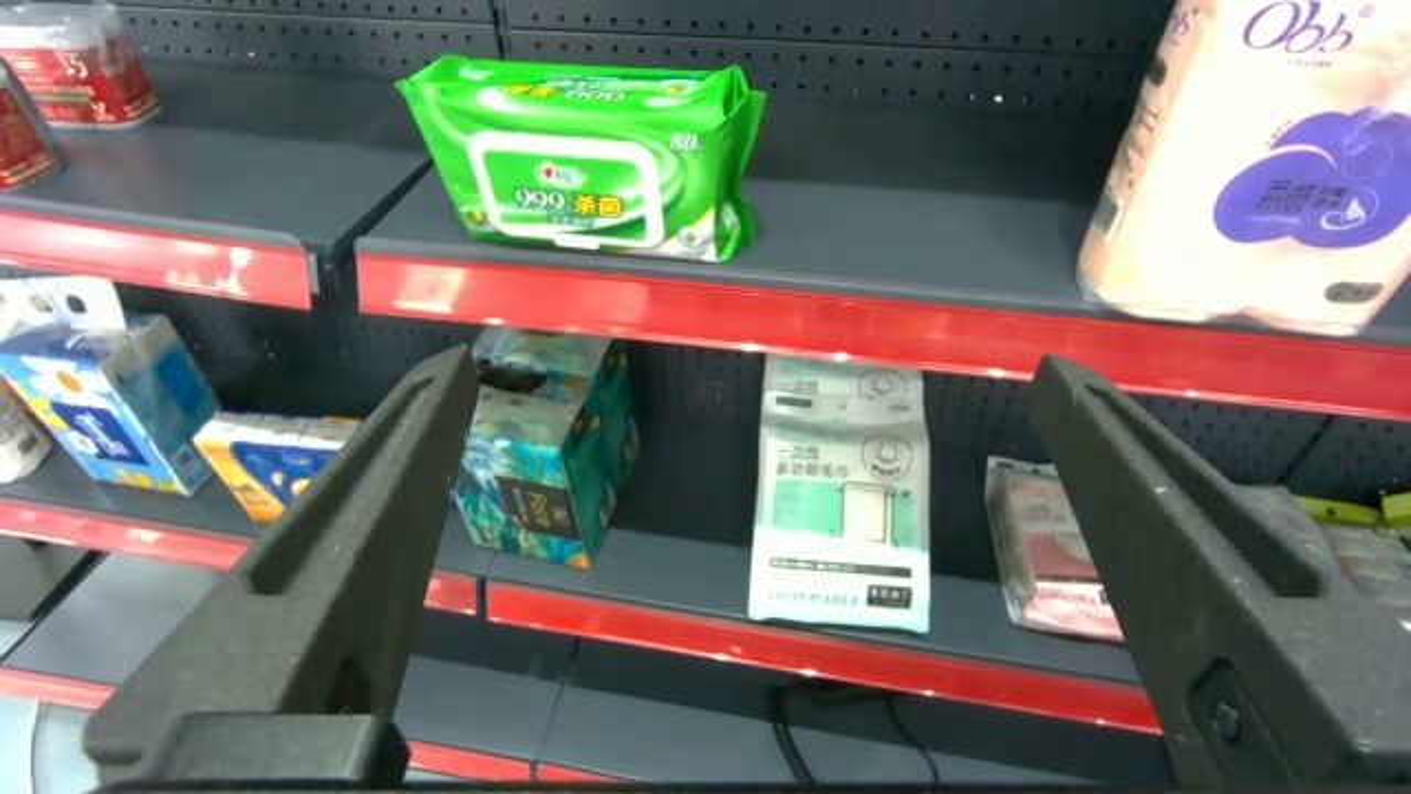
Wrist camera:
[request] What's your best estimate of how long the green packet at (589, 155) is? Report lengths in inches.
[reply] 7.0 inches.
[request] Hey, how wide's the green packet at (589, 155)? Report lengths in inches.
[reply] 4.1 inches.
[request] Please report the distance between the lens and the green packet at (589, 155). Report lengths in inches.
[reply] 15.4 inches.
